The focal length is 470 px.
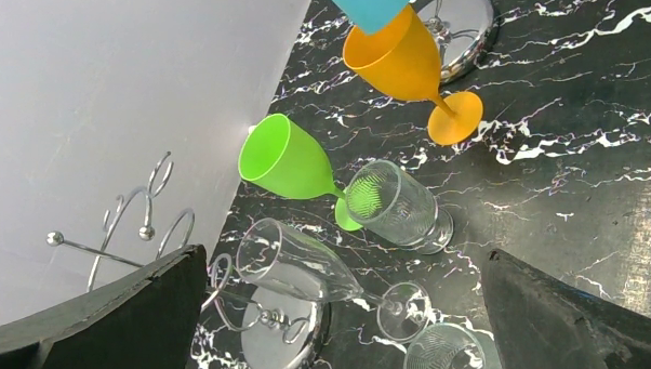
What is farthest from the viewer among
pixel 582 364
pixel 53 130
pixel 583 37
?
pixel 53 130

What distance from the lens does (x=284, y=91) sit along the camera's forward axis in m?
0.89

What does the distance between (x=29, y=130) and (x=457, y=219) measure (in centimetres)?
56.8

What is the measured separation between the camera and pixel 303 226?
2.240 ft

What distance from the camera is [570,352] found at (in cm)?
8.8

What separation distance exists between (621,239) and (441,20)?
1.266ft

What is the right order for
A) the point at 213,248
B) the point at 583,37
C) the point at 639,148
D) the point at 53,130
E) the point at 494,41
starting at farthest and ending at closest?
1. the point at 213,248
2. the point at 53,130
3. the point at 494,41
4. the point at 583,37
5. the point at 639,148

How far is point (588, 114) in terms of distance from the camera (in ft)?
1.50

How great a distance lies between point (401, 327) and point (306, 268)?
17.6 cm

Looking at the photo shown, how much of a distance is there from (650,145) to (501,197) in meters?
0.14

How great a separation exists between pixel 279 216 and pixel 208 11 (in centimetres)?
38.4

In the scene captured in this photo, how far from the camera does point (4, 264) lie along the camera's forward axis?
24.44 inches

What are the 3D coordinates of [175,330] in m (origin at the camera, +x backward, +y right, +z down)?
(-0.125, -0.040, 0.039)

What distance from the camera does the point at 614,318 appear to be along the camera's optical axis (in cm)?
8.5

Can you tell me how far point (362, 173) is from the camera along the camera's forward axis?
0.47m

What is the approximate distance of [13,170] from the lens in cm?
63.0

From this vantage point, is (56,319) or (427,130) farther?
(427,130)

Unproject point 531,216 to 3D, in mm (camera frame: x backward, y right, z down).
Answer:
(-451, 204, 32)

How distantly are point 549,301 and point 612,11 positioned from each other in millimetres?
513

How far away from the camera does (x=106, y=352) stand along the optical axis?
9.0cm

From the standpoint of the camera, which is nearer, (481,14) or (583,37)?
(583,37)

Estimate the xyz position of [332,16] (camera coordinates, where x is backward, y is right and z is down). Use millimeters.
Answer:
(-880, 14, -311)

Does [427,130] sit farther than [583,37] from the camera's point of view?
Yes
